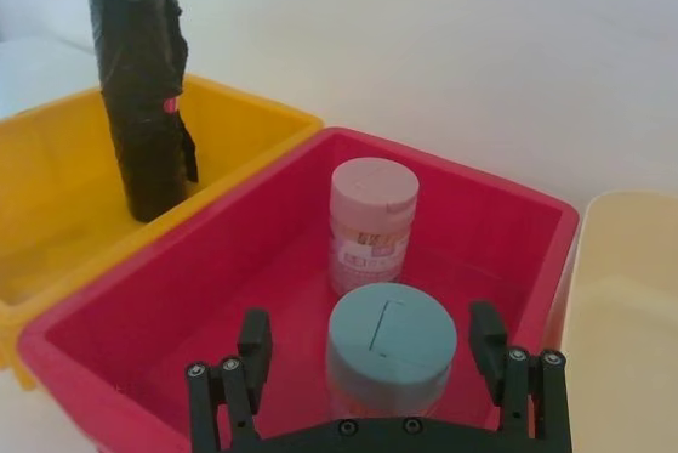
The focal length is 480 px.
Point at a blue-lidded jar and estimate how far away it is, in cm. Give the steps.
Pixel: (391, 344)
Edge pixels: (328, 349), (455, 349)
Apparent size = 455 − 328 = 127 px
Physical size ≈ 4.7 cm
Distance from the camera = focal length × physical size / apparent size = 480 × 4.7 / 127 = 17.8 cm
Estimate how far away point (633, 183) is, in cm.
35.7
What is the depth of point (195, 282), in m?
0.259
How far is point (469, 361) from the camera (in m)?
0.272
